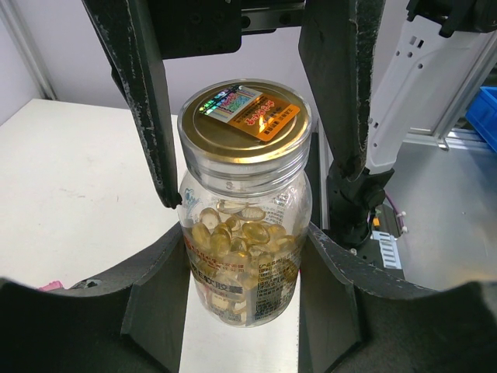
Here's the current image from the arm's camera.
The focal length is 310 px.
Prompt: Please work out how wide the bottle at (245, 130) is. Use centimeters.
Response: 4.6 centimeters

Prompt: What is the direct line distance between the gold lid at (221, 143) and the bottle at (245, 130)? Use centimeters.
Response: 0.8 centimeters

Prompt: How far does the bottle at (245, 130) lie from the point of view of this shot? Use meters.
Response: 0.084 meters

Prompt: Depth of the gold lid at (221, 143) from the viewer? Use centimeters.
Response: 8.2 centimeters

